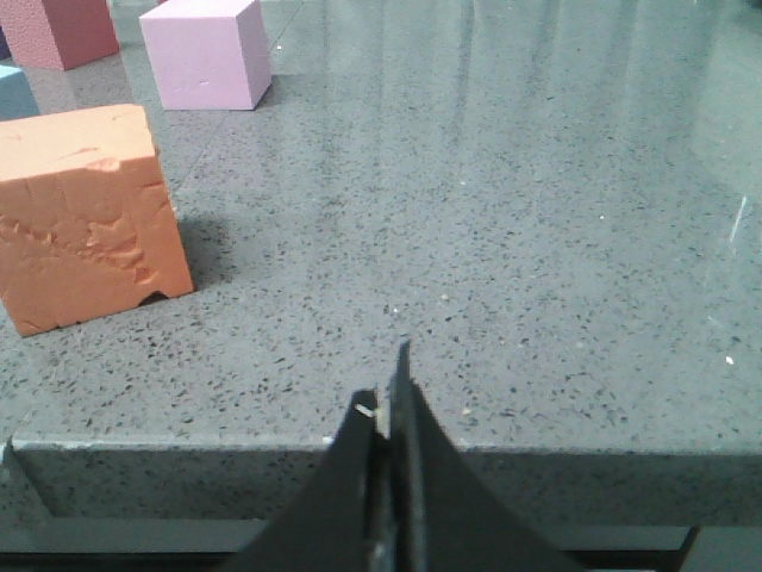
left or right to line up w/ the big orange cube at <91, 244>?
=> left
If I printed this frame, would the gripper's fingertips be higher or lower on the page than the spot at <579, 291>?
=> lower
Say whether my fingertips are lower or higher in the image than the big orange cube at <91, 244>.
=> lower
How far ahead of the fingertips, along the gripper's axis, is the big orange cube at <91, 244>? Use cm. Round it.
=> 10
